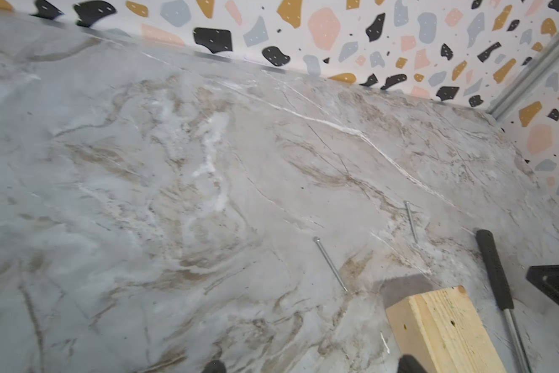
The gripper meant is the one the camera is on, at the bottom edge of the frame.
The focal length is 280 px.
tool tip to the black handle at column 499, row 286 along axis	219 millimetres.
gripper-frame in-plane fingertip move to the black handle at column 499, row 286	Right 241 millimetres, down 155 millimetres.
